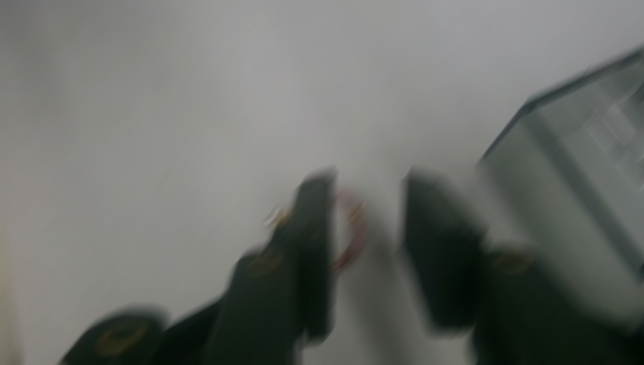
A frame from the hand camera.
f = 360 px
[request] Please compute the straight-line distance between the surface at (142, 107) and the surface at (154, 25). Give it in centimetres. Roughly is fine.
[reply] Roughly 4 cm.
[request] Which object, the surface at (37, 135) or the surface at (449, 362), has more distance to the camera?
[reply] The surface at (37, 135).
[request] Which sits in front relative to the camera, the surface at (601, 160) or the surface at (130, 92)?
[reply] The surface at (601, 160).
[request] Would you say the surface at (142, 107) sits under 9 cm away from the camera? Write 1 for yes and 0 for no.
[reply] 0
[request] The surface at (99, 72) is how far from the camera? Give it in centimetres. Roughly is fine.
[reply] Roughly 15 cm.
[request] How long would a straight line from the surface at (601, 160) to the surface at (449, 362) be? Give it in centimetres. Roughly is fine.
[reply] Roughly 8 cm.
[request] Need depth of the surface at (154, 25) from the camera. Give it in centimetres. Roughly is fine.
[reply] Roughly 15 cm.
